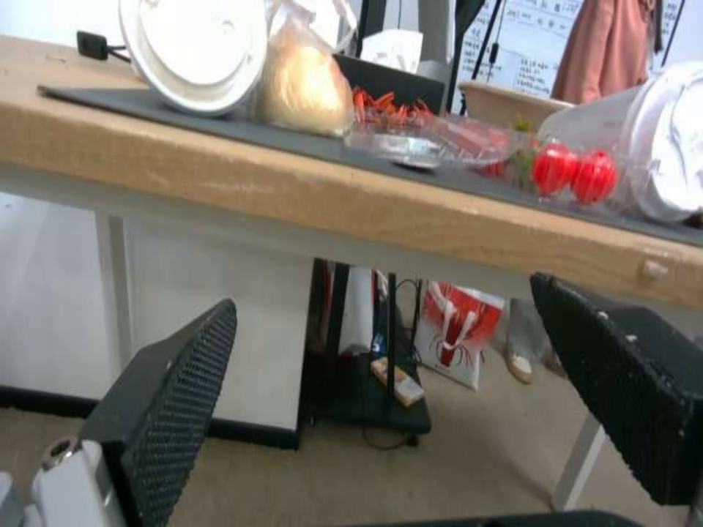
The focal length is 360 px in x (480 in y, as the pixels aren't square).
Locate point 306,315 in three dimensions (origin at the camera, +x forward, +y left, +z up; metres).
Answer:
(0.928, 0.119, -0.088)

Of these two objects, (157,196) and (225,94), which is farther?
(225,94)

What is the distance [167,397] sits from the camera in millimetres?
79

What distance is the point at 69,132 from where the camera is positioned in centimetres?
16.8

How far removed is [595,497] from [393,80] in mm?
1154

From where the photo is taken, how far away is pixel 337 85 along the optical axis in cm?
27.6

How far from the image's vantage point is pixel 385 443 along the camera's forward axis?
1135 millimetres

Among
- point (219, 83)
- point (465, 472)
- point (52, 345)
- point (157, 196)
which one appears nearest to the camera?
point (157, 196)

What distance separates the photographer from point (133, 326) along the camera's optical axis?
2.988ft

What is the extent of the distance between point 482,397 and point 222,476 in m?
0.997

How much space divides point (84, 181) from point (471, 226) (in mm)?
197

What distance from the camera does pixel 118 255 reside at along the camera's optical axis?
30.33 inches

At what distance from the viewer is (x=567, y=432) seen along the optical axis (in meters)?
1.371

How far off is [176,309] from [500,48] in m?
2.430

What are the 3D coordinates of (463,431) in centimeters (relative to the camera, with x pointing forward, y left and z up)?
(125.5, -39.1, -42.4)

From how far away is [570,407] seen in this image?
1509 mm

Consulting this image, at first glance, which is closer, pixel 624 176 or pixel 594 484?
pixel 624 176

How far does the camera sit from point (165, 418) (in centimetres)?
7.9

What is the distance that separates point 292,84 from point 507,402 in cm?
144.5

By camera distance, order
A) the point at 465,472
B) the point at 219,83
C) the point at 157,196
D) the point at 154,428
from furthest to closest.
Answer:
the point at 465,472 > the point at 219,83 > the point at 157,196 > the point at 154,428

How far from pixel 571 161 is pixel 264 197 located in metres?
0.201

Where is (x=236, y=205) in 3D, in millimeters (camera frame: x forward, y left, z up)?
(179, 58, 25)
